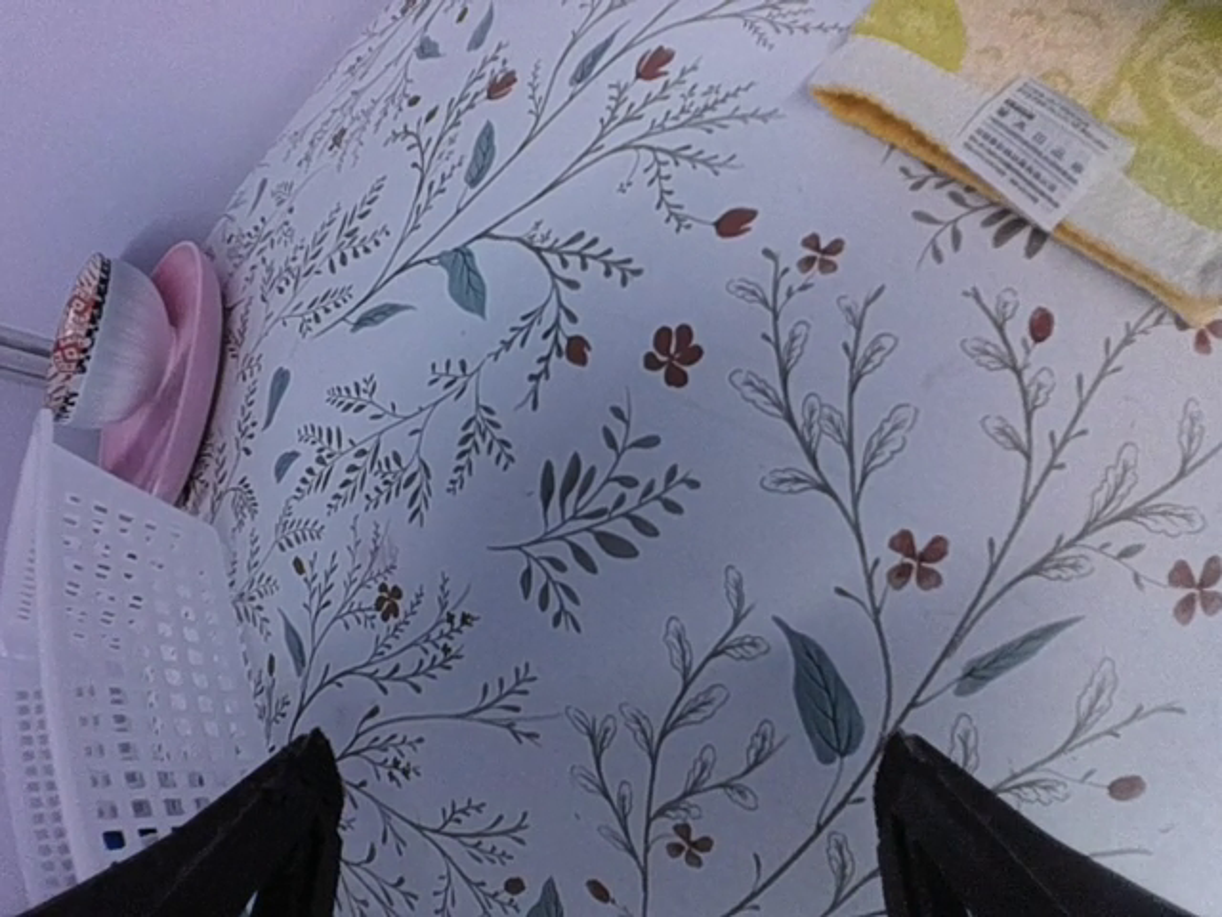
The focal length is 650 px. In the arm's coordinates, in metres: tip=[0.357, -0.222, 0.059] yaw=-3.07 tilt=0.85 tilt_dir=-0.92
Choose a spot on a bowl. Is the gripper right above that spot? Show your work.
Bowl: at (111, 344)
Going straight down, the gripper lands at: (737, 721)
Offset right in the image: about -0.349 m
Offset up in the image: about 0.163 m
Image right, in the arm's axes = (cos(yaw), sin(yaw)) = (cos(-3.07), sin(-3.07)) = (-0.997, -0.072)
Image up, in the arm's axes = (-sin(yaw), cos(yaw)) = (0.072, -0.997)
Move = offset right * image right + offset up * image up = -0.349 * (-0.997, -0.072) + 0.163 * (0.072, -0.997) = (0.360, -0.137) m
New position = tip + move = (0.357, -0.222) + (0.360, -0.137) = (0.717, -0.359) m
Length of the move = sqrt(0.360^2 + (-0.137)^2) = 0.385 m
Lined up (within 0.02 m)? 0.385 >= 0.02, so no
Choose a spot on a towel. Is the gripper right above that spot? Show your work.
Towel: at (919, 65)
Going straight down, the gripper lands at: (737, 721)
Offset right in the image: about 0.066 m
Offset up in the image: about 0.148 m
Image right, in the arm's axes = (cos(yaw), sin(yaw)) = (cos(-3.07), sin(-3.07)) = (-0.997, -0.072)
Image up, in the arm's axes = (-sin(yaw), cos(yaw)) = (0.072, -0.997)
Move = offset right * image right + offset up * image up = 0.066 * (-0.997, -0.072) + 0.148 * (0.072, -0.997) = (-0.055, -0.152) m
New position = tip + move = (0.357, -0.222) + (-0.055, -0.152) = (0.302, -0.374) m
Length of the move = sqrt((-0.055)^2 + (-0.152)^2) = 0.162 m
Lined up (within 0.02 m)? 0.162 >= 0.02, so no
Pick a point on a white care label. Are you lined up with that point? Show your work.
White care label: at (1033, 142)
Going straight down, the gripper lands at: (737, 721)
Offset right in the image: about 0.085 m
Offset up in the image: about 0.118 m
Image right, in the arm's axes = (cos(yaw), sin(yaw)) = (cos(-3.07), sin(-3.07)) = (-0.997, -0.072)
Image up, in the arm's axes = (-sin(yaw), cos(yaw)) = (0.072, -0.997)
Move = offset right * image right + offset up * image up = 0.085 * (-0.997, -0.072) + 0.118 * (0.072, -0.997) = (-0.076, -0.124) m
New position = tip + move = (0.357, -0.222) + (-0.076, -0.124) = (0.281, -0.346) m
Length of the move = sqrt((-0.076)^2 + (-0.124)^2) = 0.145 m
Lined up (within 0.02 m)? 0.145 >= 0.02, so no
